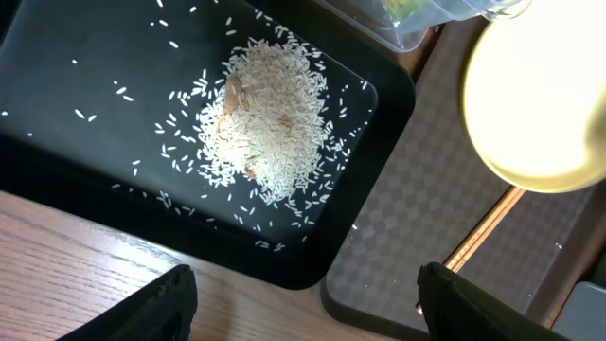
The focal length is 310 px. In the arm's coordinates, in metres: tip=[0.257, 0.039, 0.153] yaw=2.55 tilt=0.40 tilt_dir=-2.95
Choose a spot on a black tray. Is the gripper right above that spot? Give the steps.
Black tray: at (63, 165)
Where the gripper would land: (246, 177)
Offset right in the picture ≈ -0.127 m
Offset up in the picture ≈ 0.015 m
Picture right, in the arm's axes = (cos(yaw), sin(yaw)) = (cos(2.55), sin(2.55)) = (-0.830, 0.558)
Picture up, in the arm's axes = (-sin(yaw), cos(yaw)) = (-0.558, -0.830)
Move = offset right * picture right + offset up * picture up = -0.127 * (-0.830, 0.558) + 0.015 * (-0.558, -0.830) = (0.097, -0.083) m
Target = tip + move = (0.257, 0.039) + (0.097, -0.083) = (0.354, -0.044) m
Distance to move = sqrt(0.097^2 + (-0.083)^2) = 0.128 m
Lined up (within 0.02 m)? 0.128 >= 0.02, so no
